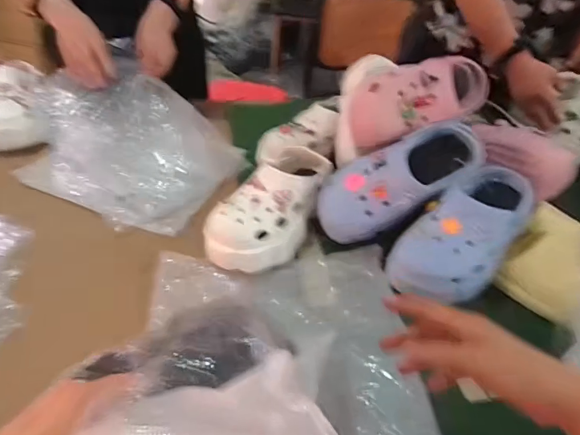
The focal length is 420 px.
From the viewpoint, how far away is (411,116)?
0.645 m

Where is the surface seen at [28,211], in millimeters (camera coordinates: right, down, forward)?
(-561, -12, 864)

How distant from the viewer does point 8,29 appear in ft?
6.456

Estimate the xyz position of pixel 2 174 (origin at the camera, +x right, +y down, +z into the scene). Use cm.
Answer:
(-59.1, -8.9, 82.5)

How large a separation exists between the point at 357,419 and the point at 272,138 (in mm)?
502

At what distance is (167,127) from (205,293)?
401 mm

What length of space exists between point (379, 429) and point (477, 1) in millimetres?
935

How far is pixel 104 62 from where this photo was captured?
780 mm

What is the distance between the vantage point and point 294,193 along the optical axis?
640 millimetres

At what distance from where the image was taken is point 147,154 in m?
0.815

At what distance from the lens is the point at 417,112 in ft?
2.170

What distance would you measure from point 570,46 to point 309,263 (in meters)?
0.995

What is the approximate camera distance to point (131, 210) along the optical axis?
701mm

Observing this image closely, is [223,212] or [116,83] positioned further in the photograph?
[116,83]

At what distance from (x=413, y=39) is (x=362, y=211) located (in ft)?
2.734

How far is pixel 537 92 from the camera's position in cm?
96.9

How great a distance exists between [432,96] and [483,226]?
0.699ft

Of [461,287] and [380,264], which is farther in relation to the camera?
[380,264]

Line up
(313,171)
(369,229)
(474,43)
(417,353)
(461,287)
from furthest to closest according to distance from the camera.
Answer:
1. (474,43)
2. (313,171)
3. (369,229)
4. (461,287)
5. (417,353)

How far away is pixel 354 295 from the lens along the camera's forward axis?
59.0 centimetres

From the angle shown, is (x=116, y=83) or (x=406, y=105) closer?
(x=406, y=105)

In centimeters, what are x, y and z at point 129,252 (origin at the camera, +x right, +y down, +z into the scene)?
(-23.3, 5.1, 59.3)

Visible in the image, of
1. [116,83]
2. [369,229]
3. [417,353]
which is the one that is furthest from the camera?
[116,83]
